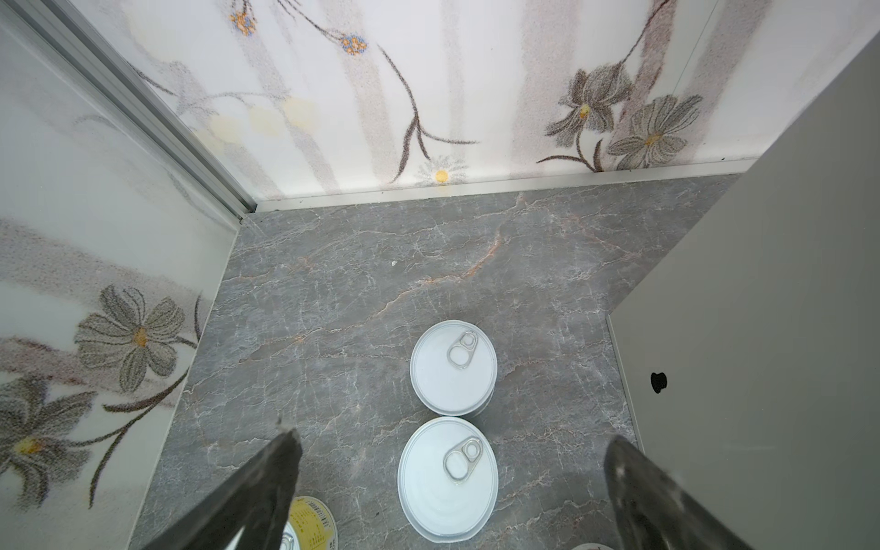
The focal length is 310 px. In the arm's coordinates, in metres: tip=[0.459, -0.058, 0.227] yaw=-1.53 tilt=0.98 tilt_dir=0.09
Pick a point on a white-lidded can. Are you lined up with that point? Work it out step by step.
White-lidded can: at (447, 470)
Where the gripper would land, going straight down: (464, 452)
Gap right in the image ≈ -0.013 m
Gap up in the image ≈ -0.011 m
Image right, in the arm's axes = (cos(yaw), sin(yaw)) = (cos(-1.53), sin(-1.53)) = (0.041, -0.999)
Image up, in the arm's axes = (-sin(yaw), cos(yaw)) = (0.999, 0.041)
Move = gap right × image right + gap up × image up = -0.013 × (0.041, -0.999) + (-0.011) × (0.999, 0.041) = (-0.012, 0.013) m
Goal = tip + move = (0.459, -0.058) + (-0.012, 0.013) = (0.447, -0.045) m
Distance to move = √((-0.012)² + 0.013²) = 0.018 m
Lined up (within 0.02 m)? 0.018 < 0.02, so yes
